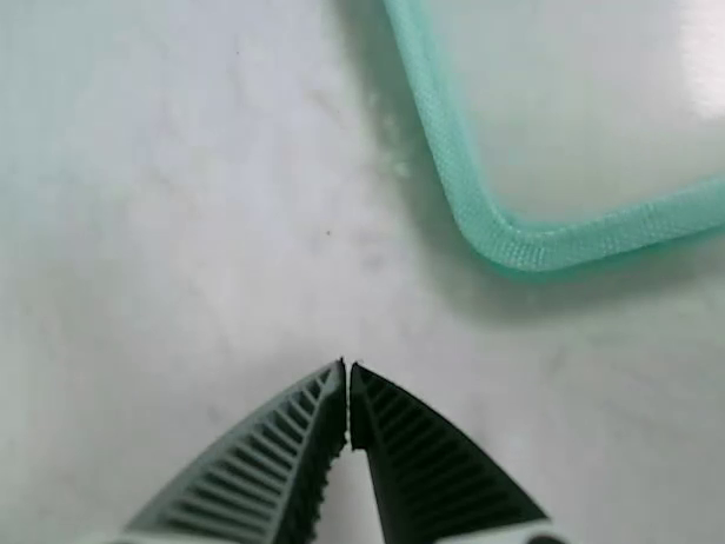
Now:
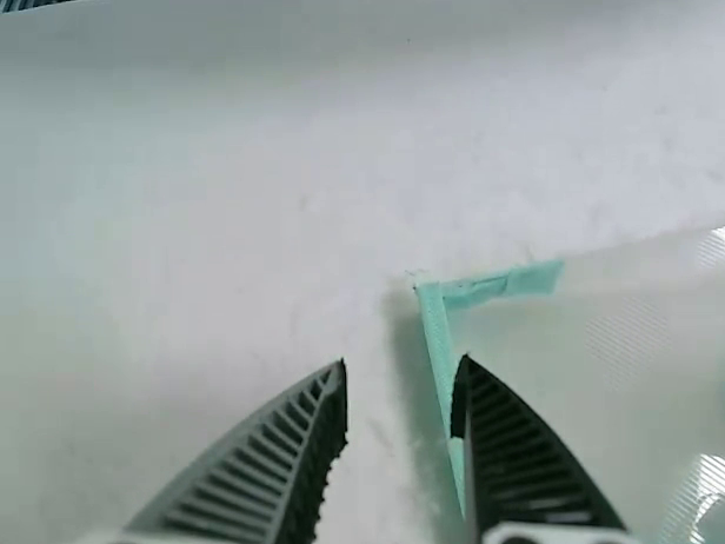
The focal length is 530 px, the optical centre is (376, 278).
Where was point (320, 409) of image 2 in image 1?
on the gripper
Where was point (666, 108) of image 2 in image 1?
out of view
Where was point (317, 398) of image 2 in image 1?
on the gripper
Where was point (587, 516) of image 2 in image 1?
on the gripper
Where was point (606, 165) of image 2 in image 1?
out of view
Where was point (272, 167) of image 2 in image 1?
out of view
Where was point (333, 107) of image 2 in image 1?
out of view
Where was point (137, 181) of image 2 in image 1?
out of view
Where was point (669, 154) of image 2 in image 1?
out of view
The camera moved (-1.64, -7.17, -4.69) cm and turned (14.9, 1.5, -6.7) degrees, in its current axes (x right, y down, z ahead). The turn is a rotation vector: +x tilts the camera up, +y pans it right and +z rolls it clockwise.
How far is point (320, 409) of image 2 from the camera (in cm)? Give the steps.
Match in image 1: it moves with the camera, so can't triangulate
Depth ≈ 11.0 cm
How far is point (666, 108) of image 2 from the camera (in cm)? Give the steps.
Match in image 1: out of view, so can't triangulate
Depth ≈ 28.1 cm
